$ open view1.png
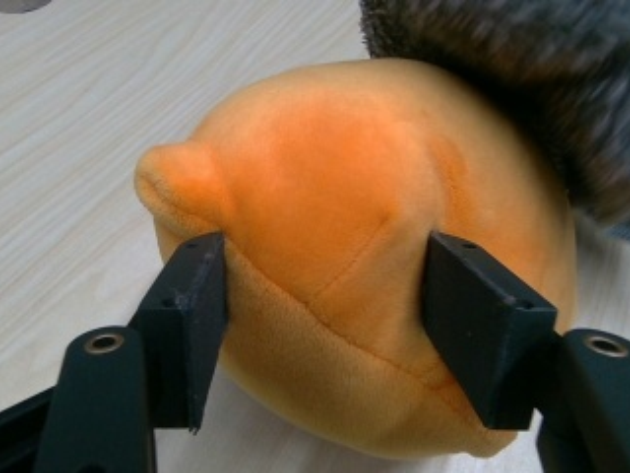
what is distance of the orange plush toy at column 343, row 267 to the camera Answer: 3.5 inches
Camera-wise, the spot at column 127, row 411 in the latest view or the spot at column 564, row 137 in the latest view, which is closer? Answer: The spot at column 127, row 411 in the latest view
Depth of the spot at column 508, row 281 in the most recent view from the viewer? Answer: 3.0 inches
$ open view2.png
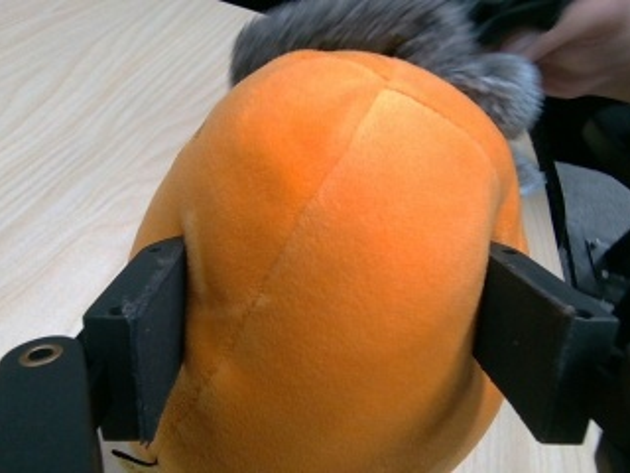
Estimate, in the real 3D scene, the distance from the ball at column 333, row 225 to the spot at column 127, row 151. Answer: 8.7 inches
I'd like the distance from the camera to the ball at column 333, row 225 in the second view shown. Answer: 2.9 inches
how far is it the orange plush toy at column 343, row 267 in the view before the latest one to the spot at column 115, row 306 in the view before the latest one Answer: 5.3 inches
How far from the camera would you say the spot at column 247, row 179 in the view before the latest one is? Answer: 3.5 inches
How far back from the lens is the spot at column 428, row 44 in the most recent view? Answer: 6.2 inches
